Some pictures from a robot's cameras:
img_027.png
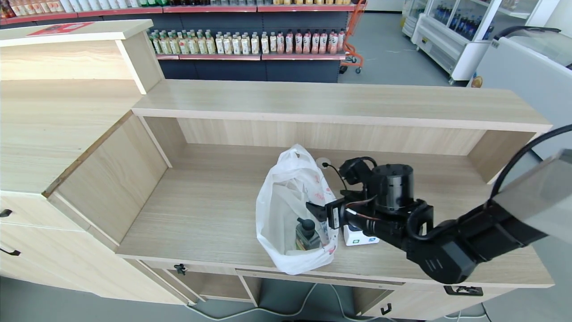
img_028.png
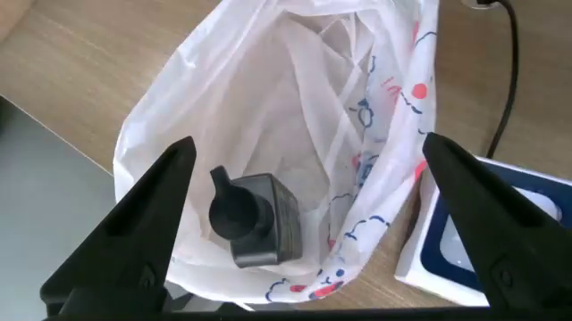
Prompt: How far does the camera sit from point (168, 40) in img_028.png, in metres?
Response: 0.393 m

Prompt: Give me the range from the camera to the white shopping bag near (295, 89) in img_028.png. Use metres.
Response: 0.313 m

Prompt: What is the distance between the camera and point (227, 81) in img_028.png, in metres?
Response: 0.255 m

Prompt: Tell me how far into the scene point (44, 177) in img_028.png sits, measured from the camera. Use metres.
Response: 1.217 m

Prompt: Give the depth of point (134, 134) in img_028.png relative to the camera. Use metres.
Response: 0.215 m

